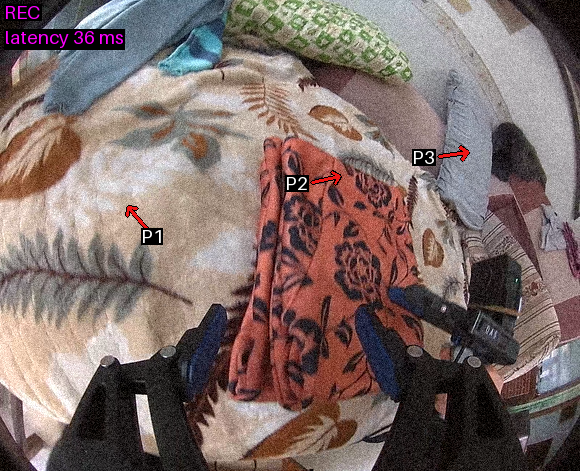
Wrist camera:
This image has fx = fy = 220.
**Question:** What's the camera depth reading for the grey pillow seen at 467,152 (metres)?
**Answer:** 0.51

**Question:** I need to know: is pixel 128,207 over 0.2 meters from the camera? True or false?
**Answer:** False.

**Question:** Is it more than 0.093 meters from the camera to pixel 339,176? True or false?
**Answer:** True.

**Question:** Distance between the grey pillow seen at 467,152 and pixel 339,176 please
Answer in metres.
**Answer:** 0.65

